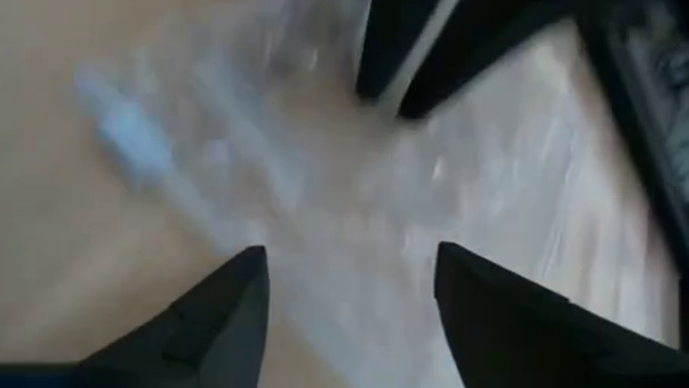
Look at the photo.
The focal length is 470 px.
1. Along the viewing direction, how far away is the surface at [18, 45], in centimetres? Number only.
8.6
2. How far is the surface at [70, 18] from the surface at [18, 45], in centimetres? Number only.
1.3
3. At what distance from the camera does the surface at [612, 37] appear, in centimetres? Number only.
40.3
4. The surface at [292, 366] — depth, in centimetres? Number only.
12.3
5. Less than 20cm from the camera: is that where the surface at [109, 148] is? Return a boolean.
True
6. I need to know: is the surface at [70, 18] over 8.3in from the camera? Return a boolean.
False
